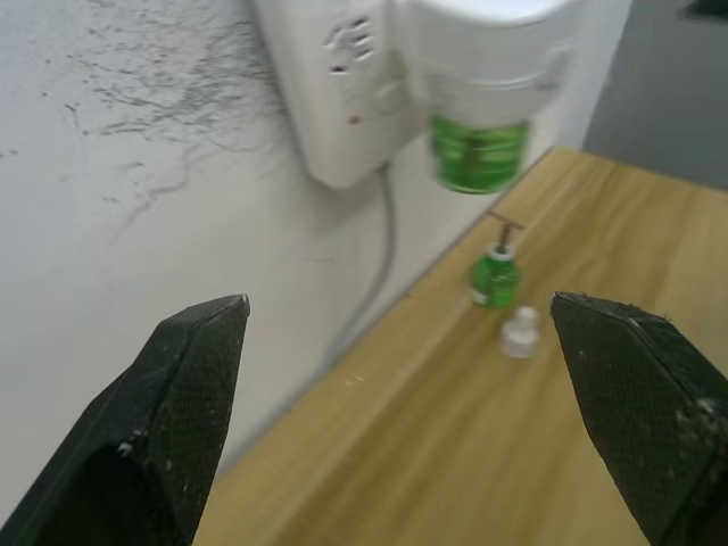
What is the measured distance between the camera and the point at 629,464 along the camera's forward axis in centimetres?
7.4

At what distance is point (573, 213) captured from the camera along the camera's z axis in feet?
1.71

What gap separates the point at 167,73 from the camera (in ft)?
0.55

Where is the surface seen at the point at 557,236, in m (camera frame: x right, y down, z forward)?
(0.208, -0.037, 0.484)

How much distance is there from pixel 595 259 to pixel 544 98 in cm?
32.4

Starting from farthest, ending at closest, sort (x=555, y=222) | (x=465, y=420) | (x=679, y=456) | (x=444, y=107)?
(x=555, y=222), (x=465, y=420), (x=444, y=107), (x=679, y=456)

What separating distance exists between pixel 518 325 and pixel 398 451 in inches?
5.16

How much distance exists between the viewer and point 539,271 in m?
0.44

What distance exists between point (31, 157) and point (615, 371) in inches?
6.93

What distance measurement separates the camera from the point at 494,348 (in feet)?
1.22

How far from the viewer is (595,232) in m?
0.49

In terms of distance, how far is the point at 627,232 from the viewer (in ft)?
1.63

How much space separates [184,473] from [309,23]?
15.8 cm

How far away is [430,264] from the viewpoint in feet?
1.47

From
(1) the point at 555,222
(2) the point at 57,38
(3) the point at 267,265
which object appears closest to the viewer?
(2) the point at 57,38

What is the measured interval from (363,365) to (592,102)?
650 mm

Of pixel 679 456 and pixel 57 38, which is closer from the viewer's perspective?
pixel 679 456

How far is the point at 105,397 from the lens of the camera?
64mm

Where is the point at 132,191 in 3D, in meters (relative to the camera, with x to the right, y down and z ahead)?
(-0.092, -0.031, 0.179)

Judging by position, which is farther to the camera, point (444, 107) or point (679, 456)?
point (444, 107)

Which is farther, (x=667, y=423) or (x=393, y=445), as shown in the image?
(x=393, y=445)

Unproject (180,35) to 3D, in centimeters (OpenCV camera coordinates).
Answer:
(-6.8, -8.6, 16.5)

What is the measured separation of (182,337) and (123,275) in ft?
0.46
